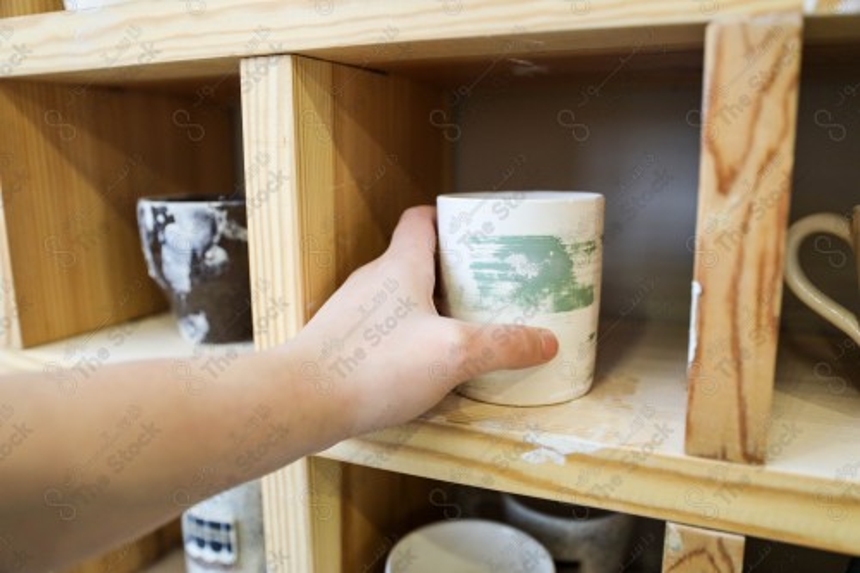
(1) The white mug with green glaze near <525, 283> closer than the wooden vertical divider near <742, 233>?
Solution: No.
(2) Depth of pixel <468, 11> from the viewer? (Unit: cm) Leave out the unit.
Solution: 42.8
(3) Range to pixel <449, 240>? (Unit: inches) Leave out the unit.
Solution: 18.8
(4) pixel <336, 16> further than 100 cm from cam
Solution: No.
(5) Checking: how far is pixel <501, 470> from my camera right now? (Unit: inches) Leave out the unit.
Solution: 17.9
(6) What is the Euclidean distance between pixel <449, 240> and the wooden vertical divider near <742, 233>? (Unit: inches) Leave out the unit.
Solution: 5.6
